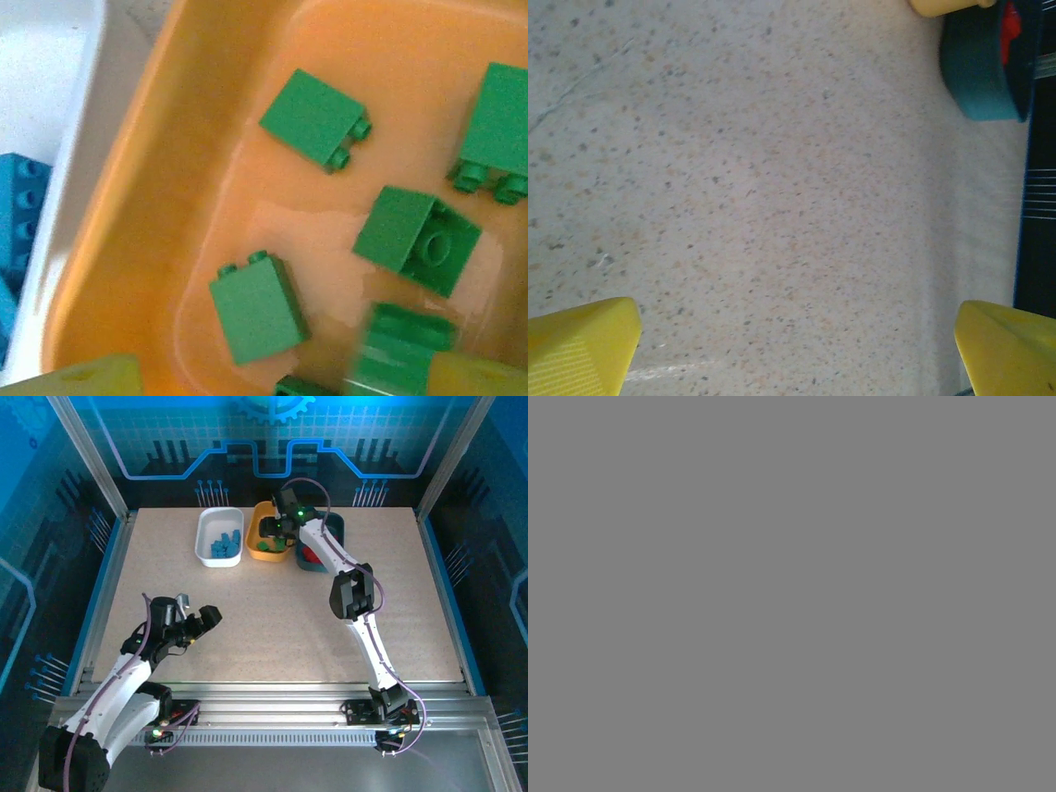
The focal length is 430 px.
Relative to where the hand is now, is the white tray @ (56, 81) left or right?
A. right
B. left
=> B
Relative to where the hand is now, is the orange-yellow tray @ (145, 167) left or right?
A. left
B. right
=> A
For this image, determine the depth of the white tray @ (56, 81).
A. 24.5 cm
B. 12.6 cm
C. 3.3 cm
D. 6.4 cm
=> A
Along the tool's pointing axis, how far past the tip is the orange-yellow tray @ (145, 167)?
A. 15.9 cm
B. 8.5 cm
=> B
